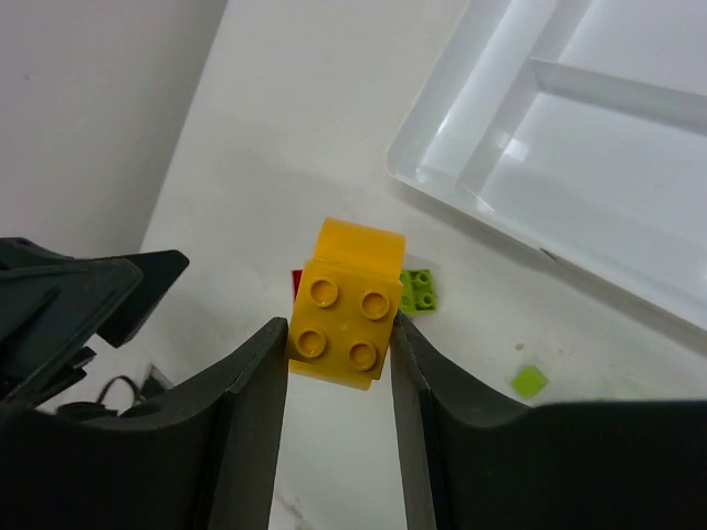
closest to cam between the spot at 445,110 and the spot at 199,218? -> The spot at 445,110
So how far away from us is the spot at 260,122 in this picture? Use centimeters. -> 49.5 centimetres
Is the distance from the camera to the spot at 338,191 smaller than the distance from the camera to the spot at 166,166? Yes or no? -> Yes
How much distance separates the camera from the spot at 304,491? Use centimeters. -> 36.2 centimetres
